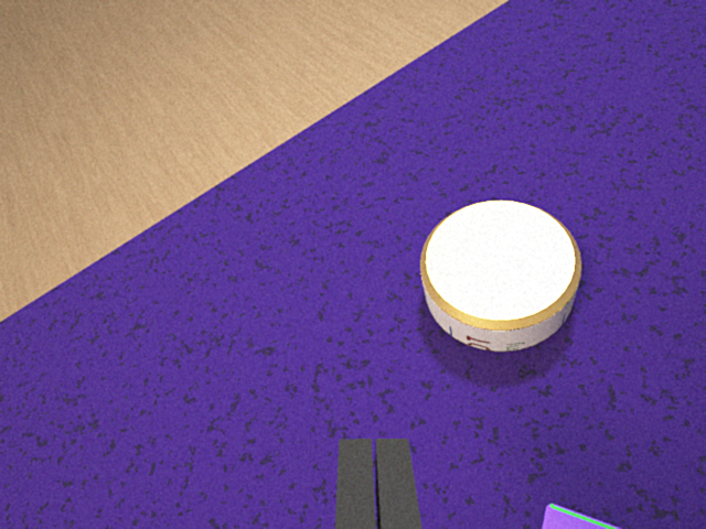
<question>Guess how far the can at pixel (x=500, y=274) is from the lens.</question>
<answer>10.4 inches</answer>
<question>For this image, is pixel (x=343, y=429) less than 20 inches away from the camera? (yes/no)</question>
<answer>yes</answer>
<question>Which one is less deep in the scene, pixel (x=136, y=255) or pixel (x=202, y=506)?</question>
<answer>pixel (x=202, y=506)</answer>
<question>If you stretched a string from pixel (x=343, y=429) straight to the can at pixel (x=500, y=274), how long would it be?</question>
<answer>4.7 inches</answer>
